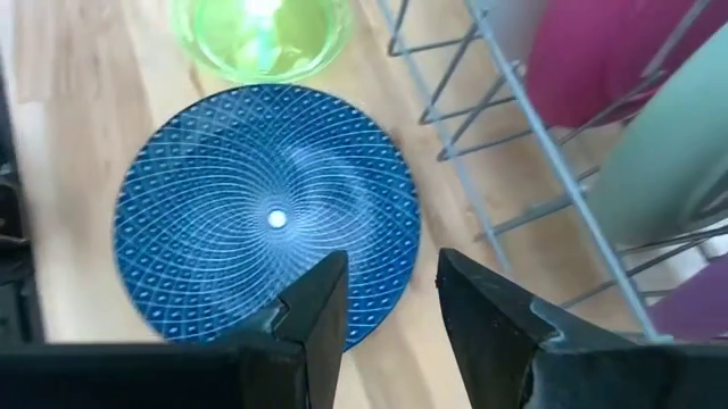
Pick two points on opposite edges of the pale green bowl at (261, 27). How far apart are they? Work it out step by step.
Real size ≈ 14.7 cm
Edges: (180, 42), (345, 42)
Size in the image = 345 − 180 = 165 px
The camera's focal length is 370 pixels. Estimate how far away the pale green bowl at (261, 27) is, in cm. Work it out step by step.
Distance from the camera = focal length × real size ÷ size in the image = 370 × 14.7 ÷ 165 = 33.0 cm
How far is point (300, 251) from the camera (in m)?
0.272
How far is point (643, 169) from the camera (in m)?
0.180
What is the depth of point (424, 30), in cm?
36.5
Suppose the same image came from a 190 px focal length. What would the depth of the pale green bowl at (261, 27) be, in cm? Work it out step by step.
Distance from the camera = focal length × real size ÷ size in the image = 190 × 14.7 ÷ 165 = 16.9 cm
